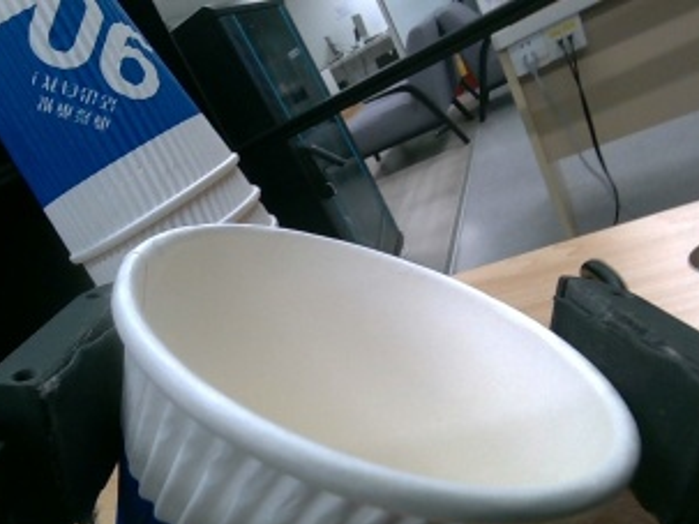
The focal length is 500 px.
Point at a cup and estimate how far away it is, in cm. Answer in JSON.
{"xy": [363, 391], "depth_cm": 9.7}
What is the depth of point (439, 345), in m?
0.095
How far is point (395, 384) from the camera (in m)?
0.096
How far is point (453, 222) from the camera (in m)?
2.259
